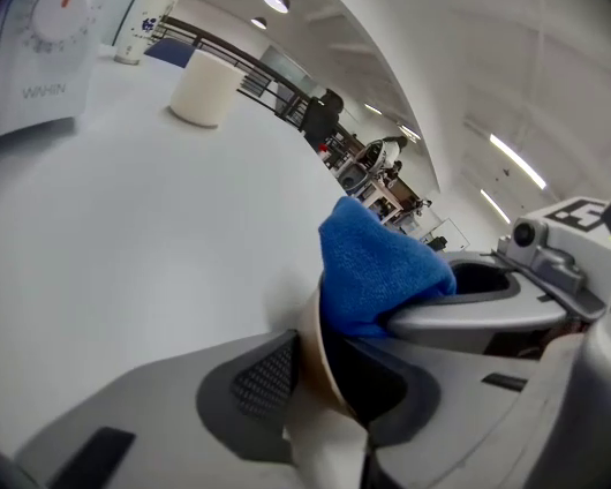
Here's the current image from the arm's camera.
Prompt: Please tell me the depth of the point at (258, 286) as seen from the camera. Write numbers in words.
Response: Five inches

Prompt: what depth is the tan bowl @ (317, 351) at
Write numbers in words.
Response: Four inches

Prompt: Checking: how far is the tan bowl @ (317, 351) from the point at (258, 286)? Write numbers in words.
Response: Two inches

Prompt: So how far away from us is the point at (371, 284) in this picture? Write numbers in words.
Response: Three inches

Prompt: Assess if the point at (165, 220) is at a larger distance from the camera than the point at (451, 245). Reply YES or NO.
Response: NO

